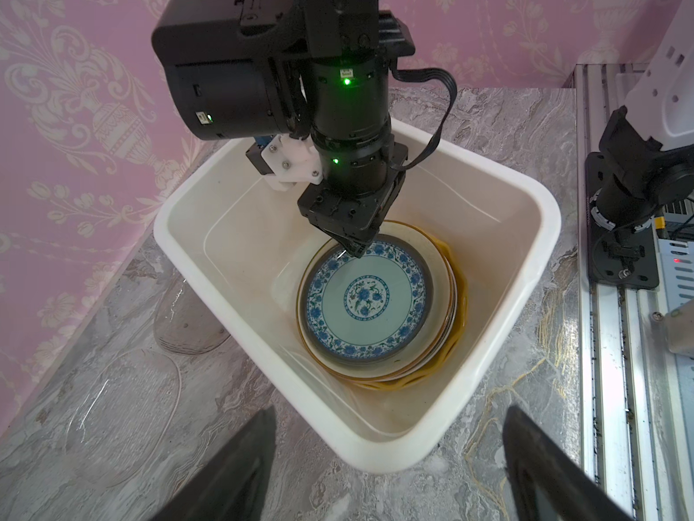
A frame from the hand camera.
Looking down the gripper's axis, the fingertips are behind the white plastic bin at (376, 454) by 4.1 cm.
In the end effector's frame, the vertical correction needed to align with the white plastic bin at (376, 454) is 8.4 cm down.
